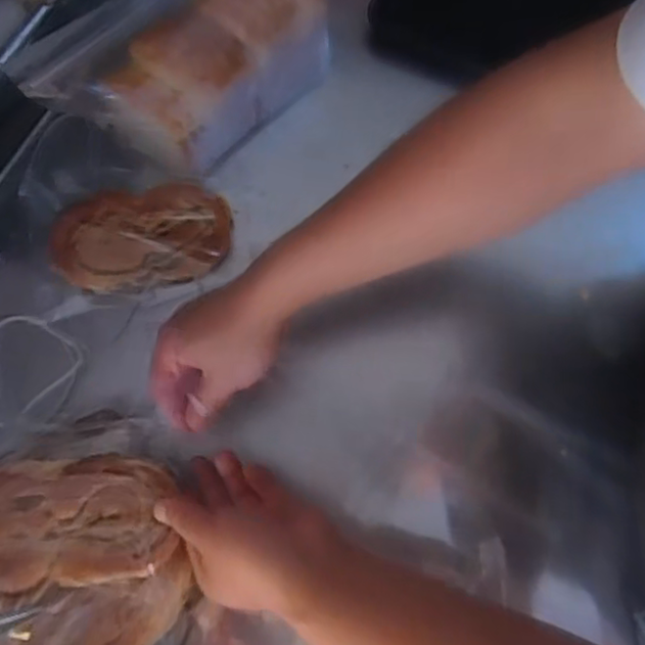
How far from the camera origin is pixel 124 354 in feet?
1.983

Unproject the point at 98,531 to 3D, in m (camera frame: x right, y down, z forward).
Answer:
(-0.164, 0.142, 0.498)

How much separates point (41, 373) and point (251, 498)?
225mm

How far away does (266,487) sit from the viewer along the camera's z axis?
1.731 feet

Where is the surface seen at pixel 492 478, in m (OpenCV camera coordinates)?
(0.140, 0.121, 0.605)

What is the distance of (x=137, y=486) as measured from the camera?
1.655ft

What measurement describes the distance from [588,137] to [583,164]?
0.018 metres

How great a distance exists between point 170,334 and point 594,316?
38.3cm

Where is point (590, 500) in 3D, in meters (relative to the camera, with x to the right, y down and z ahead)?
(0.217, 0.135, 0.600)

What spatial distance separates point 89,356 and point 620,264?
493mm

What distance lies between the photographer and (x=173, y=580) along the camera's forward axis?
0.509m

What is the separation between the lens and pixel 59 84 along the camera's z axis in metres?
0.452

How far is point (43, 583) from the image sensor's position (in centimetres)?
48.9

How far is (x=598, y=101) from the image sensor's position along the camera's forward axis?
370 millimetres

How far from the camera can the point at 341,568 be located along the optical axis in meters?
0.427

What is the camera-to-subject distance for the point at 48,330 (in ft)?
1.930

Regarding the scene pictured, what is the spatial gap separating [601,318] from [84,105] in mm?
486
